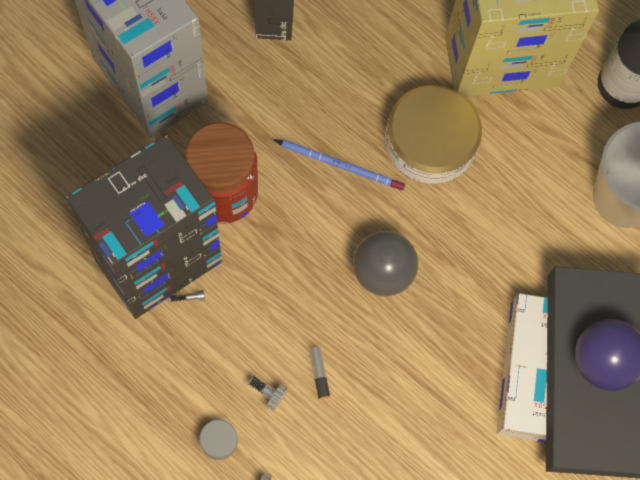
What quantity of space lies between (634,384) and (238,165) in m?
0.369

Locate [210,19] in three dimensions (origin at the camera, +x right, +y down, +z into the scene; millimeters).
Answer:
(-103, -207, 1155)

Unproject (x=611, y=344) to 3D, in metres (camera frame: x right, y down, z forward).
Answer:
(0.225, 0.081, 0.949)

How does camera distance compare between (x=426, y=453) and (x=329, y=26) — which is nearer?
(x=426, y=453)

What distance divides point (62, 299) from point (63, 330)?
0.091ft

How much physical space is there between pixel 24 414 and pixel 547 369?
1.447 feet

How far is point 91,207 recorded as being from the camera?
0.917 m

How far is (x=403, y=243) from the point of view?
104.2 centimetres

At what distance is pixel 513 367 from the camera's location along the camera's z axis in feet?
3.372

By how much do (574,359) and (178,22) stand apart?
419 mm

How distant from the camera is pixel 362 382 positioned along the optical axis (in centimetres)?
105.6

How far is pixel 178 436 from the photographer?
103.5 cm

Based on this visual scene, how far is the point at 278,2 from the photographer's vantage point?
3.549ft

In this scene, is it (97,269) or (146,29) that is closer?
(146,29)

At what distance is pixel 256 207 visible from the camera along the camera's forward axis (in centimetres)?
110.0

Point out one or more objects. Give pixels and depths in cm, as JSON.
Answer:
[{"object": "can", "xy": [433, 134], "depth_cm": 109.0}, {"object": "box", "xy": [514, 43], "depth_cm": 104.5}]

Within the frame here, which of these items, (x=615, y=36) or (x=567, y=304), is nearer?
(x=567, y=304)

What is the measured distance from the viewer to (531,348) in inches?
40.69
